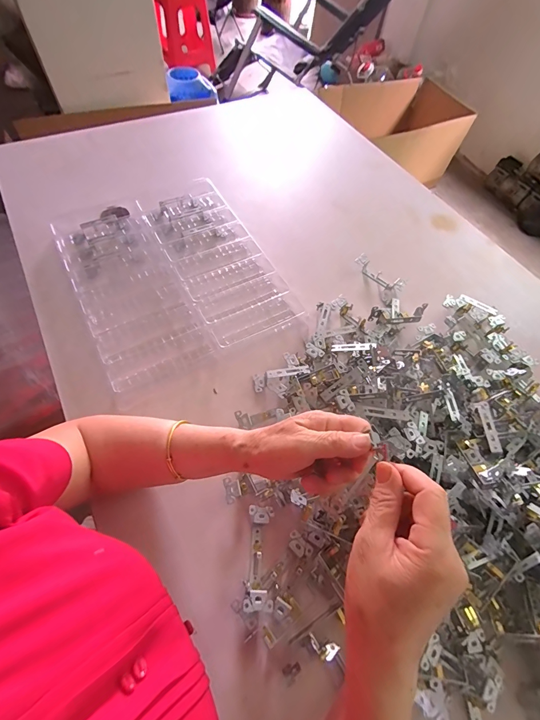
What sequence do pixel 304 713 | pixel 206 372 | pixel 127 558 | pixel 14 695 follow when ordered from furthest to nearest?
pixel 206 372 → pixel 304 713 → pixel 127 558 → pixel 14 695

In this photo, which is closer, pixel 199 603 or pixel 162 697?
pixel 162 697

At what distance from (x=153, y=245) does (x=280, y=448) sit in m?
0.53

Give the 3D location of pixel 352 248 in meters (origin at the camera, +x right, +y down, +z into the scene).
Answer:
(0.181, -0.245, 0.718)

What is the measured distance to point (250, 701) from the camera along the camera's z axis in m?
0.34

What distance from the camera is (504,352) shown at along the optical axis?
0.56 meters

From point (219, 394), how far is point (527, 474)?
431 mm

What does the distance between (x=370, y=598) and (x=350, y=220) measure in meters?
0.77

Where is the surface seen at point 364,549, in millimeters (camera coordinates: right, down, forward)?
(69, 140, 242)

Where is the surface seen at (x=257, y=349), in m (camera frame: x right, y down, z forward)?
(-0.022, -0.018, 0.552)

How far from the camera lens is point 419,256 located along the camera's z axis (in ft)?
2.34

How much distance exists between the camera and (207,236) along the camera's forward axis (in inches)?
26.88

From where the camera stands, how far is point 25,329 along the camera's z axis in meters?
0.64

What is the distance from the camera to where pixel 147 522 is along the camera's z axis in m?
0.41

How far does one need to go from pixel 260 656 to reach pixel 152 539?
175mm

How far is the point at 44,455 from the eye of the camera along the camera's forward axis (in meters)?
0.31

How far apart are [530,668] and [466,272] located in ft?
2.10

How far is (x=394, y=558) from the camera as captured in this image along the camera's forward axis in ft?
0.76

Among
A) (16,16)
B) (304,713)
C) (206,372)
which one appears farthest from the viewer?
(16,16)

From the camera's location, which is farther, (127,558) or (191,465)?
(191,465)

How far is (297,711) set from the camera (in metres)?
0.34

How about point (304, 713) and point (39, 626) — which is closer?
point (39, 626)

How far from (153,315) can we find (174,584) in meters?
0.40
